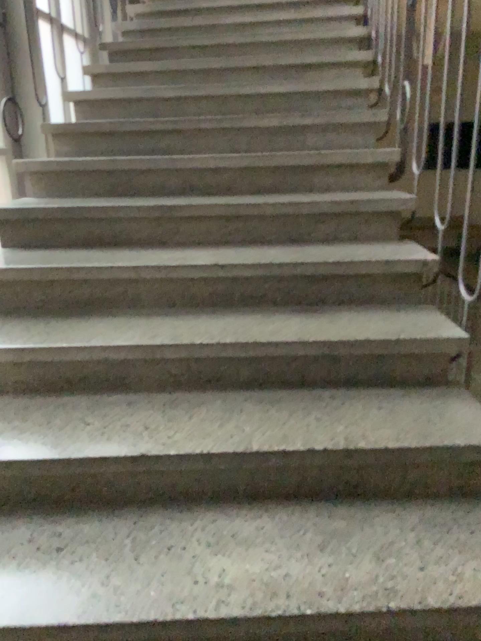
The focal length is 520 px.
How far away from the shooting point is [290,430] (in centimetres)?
129

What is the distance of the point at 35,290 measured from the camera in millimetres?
1758

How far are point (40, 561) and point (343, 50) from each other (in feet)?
9.66

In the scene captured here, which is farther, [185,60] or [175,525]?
[185,60]

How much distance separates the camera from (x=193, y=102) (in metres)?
2.70

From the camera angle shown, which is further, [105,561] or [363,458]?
[363,458]

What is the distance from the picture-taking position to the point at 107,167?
7.50 ft

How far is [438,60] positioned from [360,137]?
703 mm

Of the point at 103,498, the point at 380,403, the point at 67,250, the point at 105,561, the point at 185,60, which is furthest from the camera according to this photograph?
the point at 185,60

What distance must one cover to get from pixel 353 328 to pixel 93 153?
159cm

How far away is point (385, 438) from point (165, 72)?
97.8 inches

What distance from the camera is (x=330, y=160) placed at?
2.14m

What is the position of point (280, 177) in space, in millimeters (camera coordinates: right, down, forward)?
(172, -568, 2189)

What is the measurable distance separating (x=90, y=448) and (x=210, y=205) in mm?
1072

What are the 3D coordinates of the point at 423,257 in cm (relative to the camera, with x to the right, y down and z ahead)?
(60, -18, 170)

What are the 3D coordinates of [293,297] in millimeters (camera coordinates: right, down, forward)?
(178, -51, 1733)

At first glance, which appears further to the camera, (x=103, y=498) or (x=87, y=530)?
(x=103, y=498)

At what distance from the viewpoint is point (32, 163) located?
7.33 feet

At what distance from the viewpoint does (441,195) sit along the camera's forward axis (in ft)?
5.73

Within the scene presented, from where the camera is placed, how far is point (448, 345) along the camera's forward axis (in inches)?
57.9

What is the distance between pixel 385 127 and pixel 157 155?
3.37 ft

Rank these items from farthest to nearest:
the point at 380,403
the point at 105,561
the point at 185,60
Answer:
the point at 185,60 → the point at 380,403 → the point at 105,561

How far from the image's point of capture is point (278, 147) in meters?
2.35
